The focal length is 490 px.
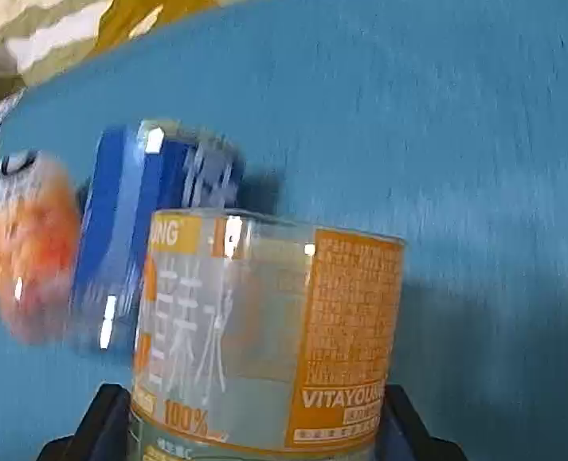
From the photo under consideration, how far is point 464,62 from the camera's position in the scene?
193mm

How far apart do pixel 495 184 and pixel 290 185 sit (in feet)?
0.284

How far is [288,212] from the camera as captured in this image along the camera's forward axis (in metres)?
0.209

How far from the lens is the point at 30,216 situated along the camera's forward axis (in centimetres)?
20.7

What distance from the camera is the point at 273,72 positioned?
0.231 m

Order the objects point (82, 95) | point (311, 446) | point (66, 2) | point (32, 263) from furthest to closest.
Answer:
point (66, 2) → point (82, 95) → point (32, 263) → point (311, 446)

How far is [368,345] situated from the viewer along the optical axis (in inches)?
3.61

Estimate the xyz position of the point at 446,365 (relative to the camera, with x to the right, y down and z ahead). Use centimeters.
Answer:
(6.0, 4.9, 16.8)

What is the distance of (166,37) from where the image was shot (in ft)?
0.897

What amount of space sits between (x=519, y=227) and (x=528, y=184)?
18 millimetres

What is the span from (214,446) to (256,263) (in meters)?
0.034

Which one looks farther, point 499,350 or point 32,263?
point 32,263

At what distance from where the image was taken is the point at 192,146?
173 millimetres

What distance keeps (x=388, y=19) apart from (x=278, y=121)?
0.073 metres

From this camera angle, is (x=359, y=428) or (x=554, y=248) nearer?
(x=359, y=428)

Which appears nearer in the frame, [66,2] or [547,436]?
[547,436]

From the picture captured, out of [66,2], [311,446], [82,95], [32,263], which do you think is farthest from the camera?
[66,2]

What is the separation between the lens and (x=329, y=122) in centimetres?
21.2

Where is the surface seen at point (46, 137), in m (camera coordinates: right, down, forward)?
(-0.156, -0.065, 0.295)

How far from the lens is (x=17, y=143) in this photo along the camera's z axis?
30.9cm

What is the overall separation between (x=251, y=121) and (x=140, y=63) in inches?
3.79

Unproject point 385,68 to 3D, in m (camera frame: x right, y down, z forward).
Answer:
(0.046, -0.072, 0.207)

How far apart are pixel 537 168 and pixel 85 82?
0.268m
